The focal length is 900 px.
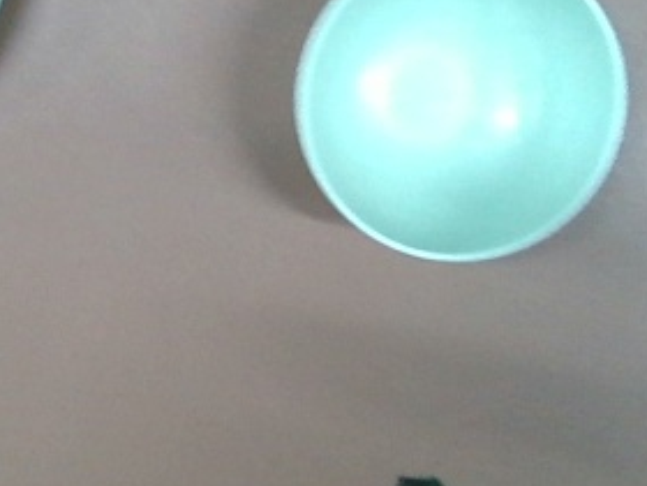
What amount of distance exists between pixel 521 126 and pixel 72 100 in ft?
0.694

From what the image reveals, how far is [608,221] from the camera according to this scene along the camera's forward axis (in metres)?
0.458

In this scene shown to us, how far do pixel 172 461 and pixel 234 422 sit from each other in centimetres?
3.8

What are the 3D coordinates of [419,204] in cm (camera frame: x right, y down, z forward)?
(4.2, -1.8, 42.1)

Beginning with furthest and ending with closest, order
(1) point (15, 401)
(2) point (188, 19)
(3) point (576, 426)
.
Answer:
1. (3) point (576, 426)
2. (1) point (15, 401)
3. (2) point (188, 19)

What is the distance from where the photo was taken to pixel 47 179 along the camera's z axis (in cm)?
42.6

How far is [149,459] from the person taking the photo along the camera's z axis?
0.458m

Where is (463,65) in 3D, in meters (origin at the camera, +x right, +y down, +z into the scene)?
(0.064, -0.083, 0.427)

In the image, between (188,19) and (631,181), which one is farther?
(631,181)

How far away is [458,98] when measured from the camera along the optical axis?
430 millimetres

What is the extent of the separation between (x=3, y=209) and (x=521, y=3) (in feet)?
0.854

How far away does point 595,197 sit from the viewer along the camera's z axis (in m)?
0.455

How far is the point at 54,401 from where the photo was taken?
448mm

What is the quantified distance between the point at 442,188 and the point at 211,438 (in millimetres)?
170

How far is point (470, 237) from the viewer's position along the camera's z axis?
0.408 meters

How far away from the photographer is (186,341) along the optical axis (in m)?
0.448

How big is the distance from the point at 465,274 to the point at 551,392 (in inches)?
2.94

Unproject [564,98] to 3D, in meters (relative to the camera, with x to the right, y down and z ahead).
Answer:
(0.105, -0.065, 0.413)

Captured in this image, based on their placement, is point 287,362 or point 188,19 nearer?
point 188,19

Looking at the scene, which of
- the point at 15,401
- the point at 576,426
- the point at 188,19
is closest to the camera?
the point at 188,19

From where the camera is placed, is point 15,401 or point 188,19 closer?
point 188,19

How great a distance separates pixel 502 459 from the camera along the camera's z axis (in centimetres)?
47.7

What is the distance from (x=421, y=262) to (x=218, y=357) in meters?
0.111
